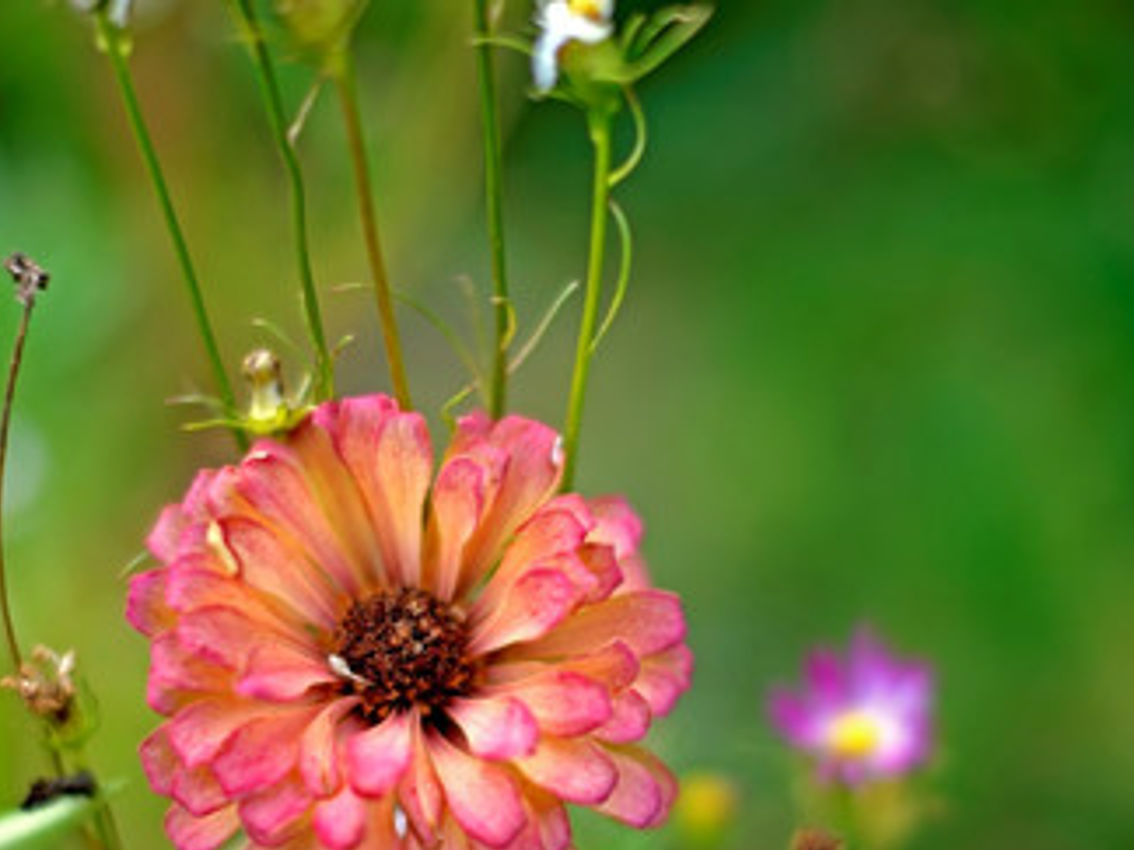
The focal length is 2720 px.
Width across the dark brown flower center, please.
2 centimeters

